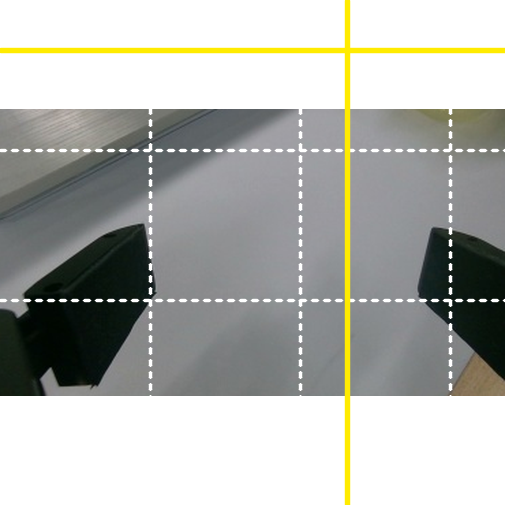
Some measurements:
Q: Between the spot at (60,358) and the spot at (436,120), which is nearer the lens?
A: The spot at (60,358)
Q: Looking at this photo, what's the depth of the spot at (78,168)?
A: About 19.6 cm
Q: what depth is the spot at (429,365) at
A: About 13.3 cm
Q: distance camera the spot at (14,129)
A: About 21.3 cm
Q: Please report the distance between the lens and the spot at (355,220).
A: About 18.1 cm
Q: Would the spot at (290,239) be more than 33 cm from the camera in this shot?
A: Nope
